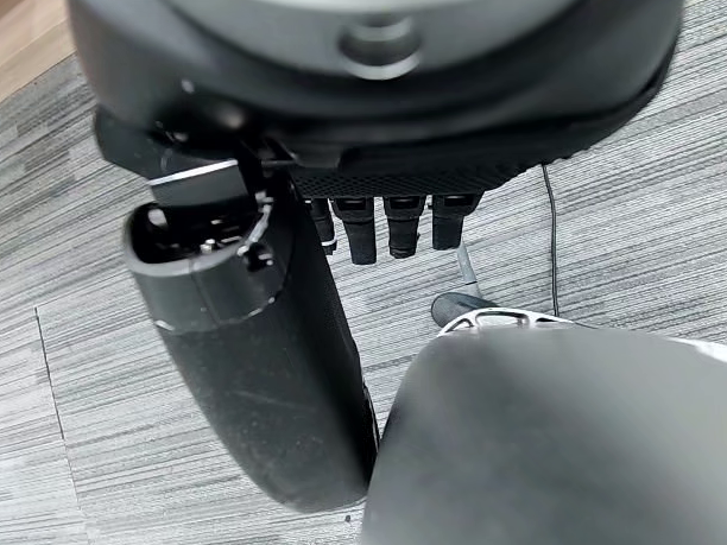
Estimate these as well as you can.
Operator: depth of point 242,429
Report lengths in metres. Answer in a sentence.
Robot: Point 242,429 lies at roughly 0.07 metres from the camera.
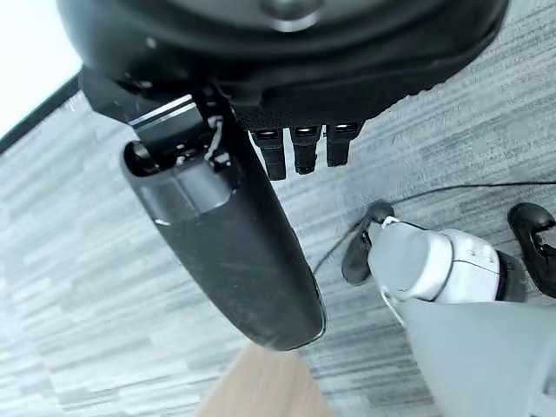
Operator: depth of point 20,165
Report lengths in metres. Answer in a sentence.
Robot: Point 20,165 lies at roughly 0.92 metres from the camera.
